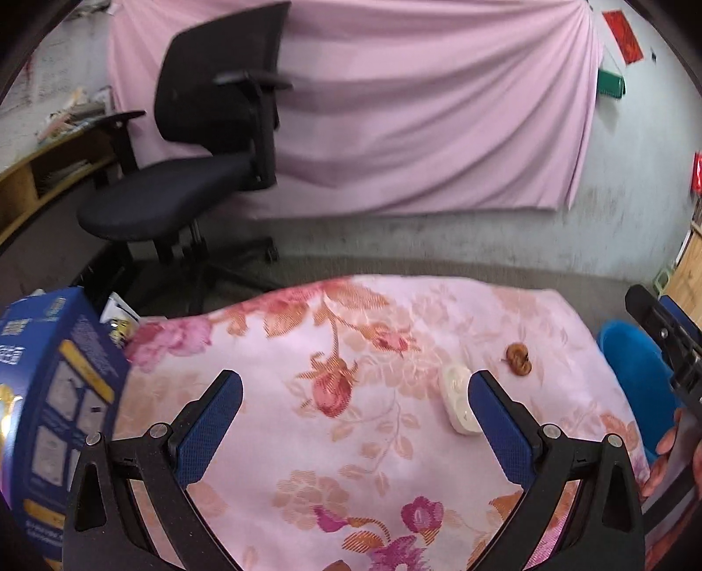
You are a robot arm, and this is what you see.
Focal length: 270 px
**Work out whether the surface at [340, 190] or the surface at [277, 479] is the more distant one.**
The surface at [340, 190].

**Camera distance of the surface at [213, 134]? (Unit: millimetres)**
Somewhere near 621 mm.

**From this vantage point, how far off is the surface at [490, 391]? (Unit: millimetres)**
Somewhere near 85 mm.

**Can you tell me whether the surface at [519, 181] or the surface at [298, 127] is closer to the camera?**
It looks like the surface at [298, 127] is nearer.

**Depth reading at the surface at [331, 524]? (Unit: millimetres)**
The depth is 90 mm.

